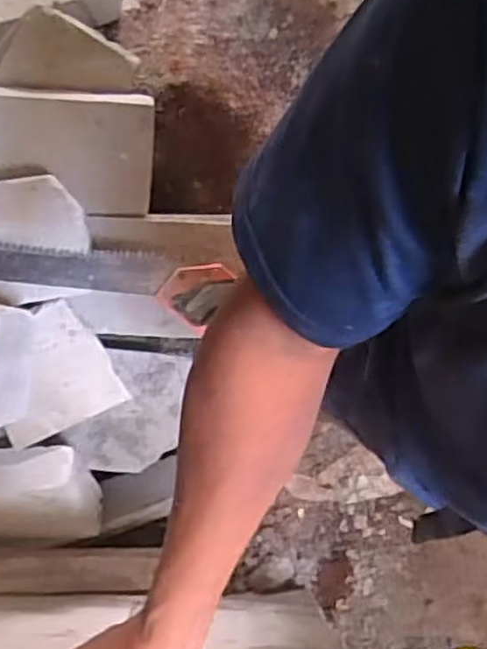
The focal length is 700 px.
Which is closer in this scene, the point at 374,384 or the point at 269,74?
the point at 374,384

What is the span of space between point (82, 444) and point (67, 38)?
2.168ft

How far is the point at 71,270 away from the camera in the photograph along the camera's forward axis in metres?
1.077

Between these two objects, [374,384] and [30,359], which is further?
[30,359]

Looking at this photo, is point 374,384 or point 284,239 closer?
point 284,239

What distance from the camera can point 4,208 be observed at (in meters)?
1.053

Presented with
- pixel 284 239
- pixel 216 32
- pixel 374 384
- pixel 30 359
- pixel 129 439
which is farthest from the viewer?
pixel 216 32

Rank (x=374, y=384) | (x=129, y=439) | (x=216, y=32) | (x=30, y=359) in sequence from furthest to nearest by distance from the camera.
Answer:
1. (x=216, y=32)
2. (x=129, y=439)
3. (x=30, y=359)
4. (x=374, y=384)

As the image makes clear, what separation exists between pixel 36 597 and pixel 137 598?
160mm

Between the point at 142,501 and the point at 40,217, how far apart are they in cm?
52.6

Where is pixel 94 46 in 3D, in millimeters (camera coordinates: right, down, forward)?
(-244, -454, 1096)

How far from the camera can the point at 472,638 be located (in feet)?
4.621

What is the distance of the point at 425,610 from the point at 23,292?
3.077ft

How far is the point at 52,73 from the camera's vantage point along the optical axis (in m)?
1.101

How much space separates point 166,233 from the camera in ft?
3.784

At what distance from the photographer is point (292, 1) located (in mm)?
1431

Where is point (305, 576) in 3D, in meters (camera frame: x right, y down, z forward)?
(0.109, 0.453, 1.354)

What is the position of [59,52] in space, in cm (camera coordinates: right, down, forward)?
(-29.9, -44.1, 108.2)

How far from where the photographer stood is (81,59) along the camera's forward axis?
1.099 m

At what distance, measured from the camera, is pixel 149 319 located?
1.150m

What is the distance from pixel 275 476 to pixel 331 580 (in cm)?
99.6

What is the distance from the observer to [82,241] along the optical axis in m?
1.074

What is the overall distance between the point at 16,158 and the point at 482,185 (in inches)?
38.61
